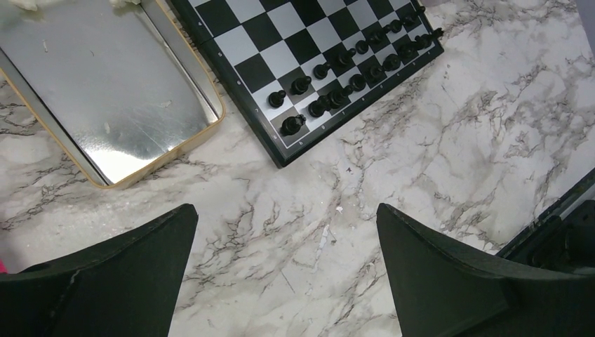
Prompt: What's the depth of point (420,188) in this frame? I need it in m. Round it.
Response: Roughly 0.39 m from the viewpoint.

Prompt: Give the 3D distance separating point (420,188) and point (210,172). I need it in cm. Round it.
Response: approx 26 cm

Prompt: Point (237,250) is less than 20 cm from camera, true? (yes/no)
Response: No.

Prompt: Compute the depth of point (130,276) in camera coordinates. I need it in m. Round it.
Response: Roughly 0.09 m.

